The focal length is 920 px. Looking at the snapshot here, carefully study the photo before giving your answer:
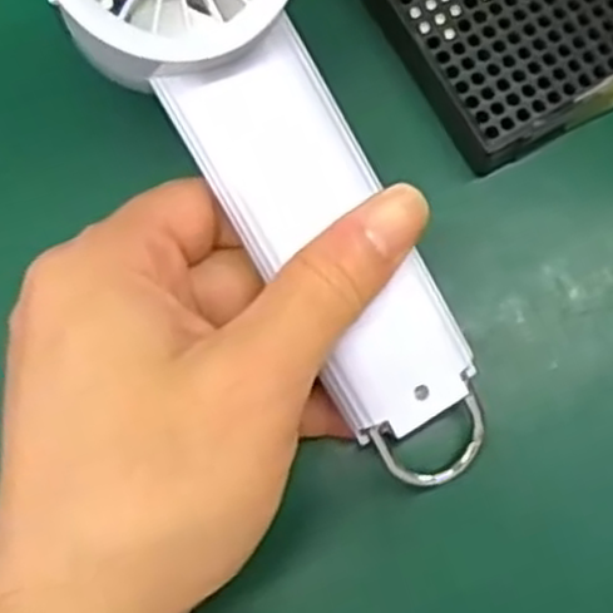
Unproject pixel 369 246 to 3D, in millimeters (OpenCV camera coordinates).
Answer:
(16, -16, 231)

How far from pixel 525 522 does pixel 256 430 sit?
0.375 feet

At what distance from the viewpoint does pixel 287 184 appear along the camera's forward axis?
242 millimetres

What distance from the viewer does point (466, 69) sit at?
29.2cm

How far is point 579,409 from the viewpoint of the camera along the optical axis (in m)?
0.286

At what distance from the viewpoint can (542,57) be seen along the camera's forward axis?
0.959 ft

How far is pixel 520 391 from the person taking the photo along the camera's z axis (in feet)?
0.942

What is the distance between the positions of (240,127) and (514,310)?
0.359 feet

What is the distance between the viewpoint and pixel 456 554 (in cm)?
28.5

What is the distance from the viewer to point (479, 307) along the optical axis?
292mm

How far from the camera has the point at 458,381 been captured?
253mm

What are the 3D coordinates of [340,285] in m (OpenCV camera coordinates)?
(0.009, -0.006, 0.226)

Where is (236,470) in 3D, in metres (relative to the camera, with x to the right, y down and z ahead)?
(-0.015, 0.036, 0.207)

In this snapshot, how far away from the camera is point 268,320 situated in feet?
0.712

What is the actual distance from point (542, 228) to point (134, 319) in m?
0.147

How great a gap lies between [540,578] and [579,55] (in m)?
0.166
